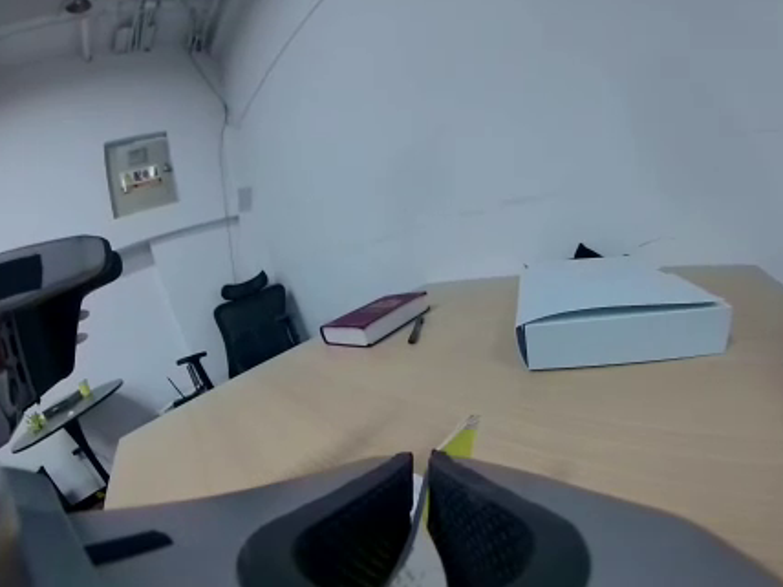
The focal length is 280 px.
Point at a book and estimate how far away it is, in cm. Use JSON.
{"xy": [363, 328], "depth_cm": 52.7}
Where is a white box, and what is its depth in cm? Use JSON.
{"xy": [599, 311], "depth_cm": 26.7}
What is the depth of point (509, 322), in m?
0.478
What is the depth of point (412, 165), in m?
0.867
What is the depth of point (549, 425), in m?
0.224
